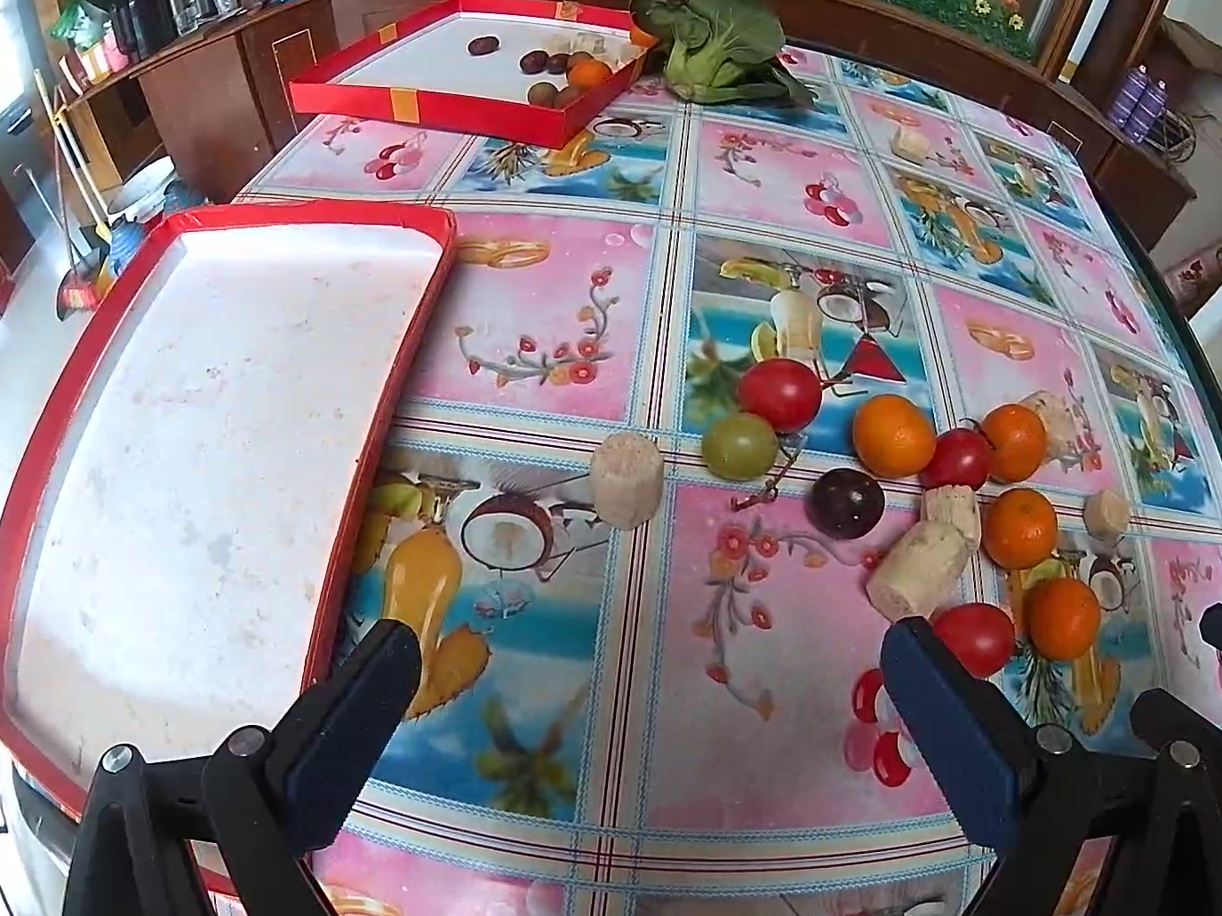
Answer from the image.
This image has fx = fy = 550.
(1) For a two-finger grasp, how wide is the green grape? Report lengths in centimetres.
Solution: approximately 2.7 cm
(2) Can you measure the red tray located at <526, 123> to the red tomato located at <976, 632>? Report lengths in centimetres.
Solution: approximately 36.6 cm
(3) How much distance separates the camera from the red tomato located at <976, 632>? Report lengths in centimetres.
Solution: approximately 16.3 cm
(4) Depth of the green grape from the viewer? Report lengths in centimetres.
Solution: approximately 19.4 cm
